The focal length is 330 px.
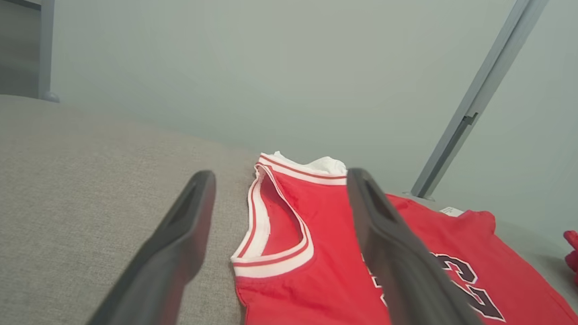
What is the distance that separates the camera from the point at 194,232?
80 millimetres

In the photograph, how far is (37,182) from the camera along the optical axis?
308mm

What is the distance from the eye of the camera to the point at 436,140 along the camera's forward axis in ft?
2.801

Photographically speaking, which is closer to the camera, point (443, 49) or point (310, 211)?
point (310, 211)

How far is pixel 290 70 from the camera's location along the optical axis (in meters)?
0.748

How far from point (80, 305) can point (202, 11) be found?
619 mm

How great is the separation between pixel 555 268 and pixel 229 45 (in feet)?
2.356

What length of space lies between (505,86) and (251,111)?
631mm

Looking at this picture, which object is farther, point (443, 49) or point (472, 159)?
point (472, 159)

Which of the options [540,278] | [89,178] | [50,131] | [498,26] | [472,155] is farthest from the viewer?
[472,155]

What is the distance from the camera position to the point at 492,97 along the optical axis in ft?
2.682

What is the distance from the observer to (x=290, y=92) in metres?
0.769

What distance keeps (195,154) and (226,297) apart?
0.238m

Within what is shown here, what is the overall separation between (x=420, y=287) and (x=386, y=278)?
1.1 cm

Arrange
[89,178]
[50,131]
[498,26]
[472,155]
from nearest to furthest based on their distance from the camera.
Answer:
[89,178]
[50,131]
[498,26]
[472,155]

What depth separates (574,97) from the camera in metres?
0.829

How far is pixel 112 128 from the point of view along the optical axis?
445 millimetres

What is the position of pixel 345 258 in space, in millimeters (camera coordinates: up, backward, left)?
(-100, -344, -59)

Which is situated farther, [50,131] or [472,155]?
[472,155]

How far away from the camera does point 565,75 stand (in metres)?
0.802

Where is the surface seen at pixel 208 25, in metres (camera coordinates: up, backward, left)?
(0.294, -0.692, 0.173)

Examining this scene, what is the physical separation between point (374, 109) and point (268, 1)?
348 millimetres

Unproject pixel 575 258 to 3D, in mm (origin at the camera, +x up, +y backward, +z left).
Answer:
(-145, -482, -429)
